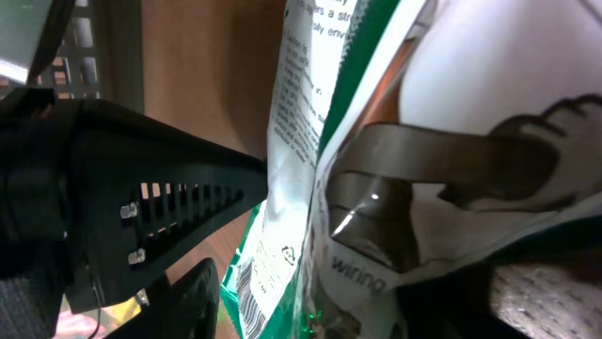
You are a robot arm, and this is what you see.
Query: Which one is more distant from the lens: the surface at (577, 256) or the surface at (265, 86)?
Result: The surface at (265, 86).
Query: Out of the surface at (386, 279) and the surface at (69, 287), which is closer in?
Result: The surface at (386, 279).
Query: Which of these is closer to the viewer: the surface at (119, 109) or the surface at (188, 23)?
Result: The surface at (119, 109).
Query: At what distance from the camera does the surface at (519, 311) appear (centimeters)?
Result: 7.0cm.
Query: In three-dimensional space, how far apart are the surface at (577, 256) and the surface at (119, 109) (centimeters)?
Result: 15.3cm.
